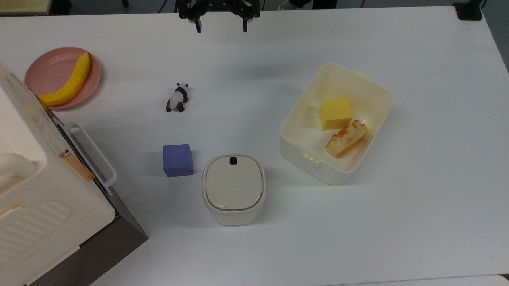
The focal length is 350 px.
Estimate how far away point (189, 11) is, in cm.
66.5
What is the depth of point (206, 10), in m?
0.64
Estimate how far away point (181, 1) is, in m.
0.62
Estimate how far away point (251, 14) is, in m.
0.67
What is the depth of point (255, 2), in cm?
62.9
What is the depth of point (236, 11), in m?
0.64
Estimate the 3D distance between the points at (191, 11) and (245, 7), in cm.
10.1
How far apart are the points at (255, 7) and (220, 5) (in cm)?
6.4
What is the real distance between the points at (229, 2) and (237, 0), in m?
0.01
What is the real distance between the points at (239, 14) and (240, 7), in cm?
1.3
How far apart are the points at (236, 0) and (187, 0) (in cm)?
8.6
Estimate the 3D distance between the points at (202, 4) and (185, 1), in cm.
2.9
